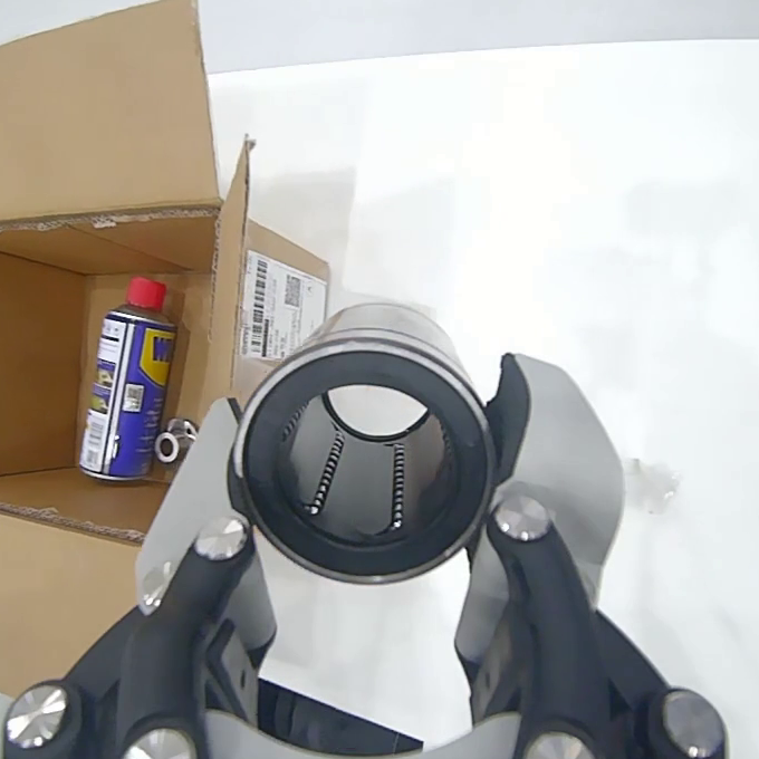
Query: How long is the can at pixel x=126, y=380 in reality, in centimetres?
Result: About 19.4 centimetres.
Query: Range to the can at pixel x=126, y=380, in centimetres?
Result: It's 49.6 centimetres away.
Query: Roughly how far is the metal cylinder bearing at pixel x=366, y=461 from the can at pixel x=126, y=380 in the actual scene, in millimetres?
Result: Approximately 421 millimetres.
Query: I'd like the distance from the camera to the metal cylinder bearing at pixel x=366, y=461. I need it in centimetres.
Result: It's roughly 14.7 centimetres from the lens.
